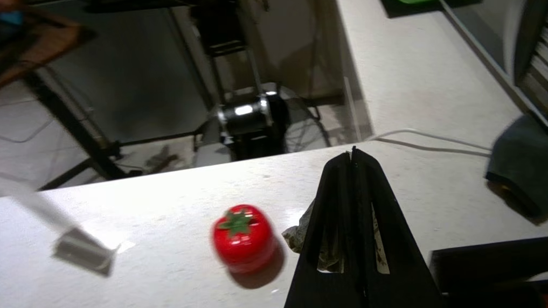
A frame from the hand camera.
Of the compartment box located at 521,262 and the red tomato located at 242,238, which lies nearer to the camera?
Going with the compartment box.

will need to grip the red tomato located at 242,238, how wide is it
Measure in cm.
Just about 6.8 centimetres.

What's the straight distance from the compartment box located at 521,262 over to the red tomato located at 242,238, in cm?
Looks like 28.2 centimetres.

